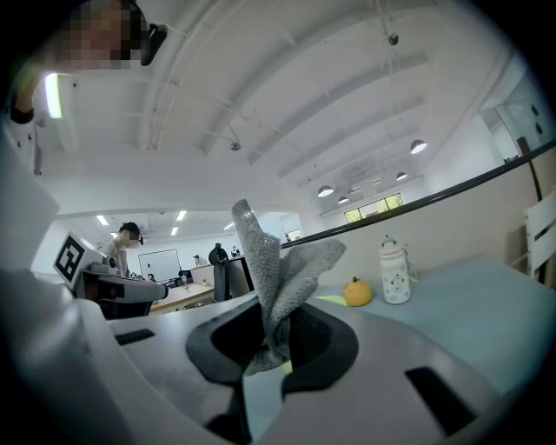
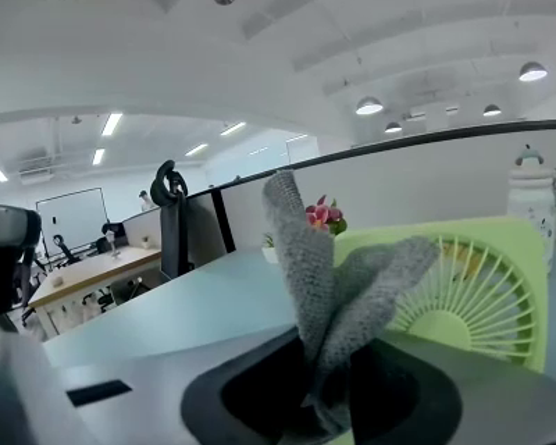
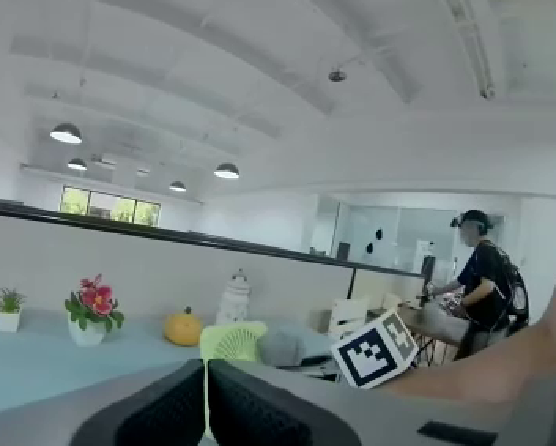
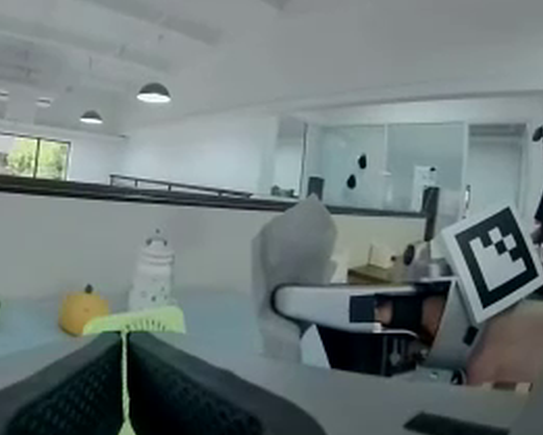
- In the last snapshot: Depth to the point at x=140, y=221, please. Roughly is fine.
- 71 cm
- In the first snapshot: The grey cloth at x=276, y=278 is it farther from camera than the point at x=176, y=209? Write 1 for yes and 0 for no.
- 0
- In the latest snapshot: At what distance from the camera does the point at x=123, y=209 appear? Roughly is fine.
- 67 cm
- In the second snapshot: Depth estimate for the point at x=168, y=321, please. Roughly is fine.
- 38 cm
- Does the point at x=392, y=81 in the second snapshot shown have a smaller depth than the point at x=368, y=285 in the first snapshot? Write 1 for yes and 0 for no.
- 0
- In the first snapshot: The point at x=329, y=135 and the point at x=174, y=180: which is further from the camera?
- the point at x=329, y=135
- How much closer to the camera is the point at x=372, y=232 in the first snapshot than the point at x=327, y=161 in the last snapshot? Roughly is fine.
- 531 cm
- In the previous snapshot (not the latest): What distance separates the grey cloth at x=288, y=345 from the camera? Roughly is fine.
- 34 cm
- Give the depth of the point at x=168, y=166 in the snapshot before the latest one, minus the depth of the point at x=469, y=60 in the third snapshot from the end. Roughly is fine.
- 291 cm
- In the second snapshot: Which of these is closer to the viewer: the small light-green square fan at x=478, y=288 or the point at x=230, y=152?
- the small light-green square fan at x=478, y=288
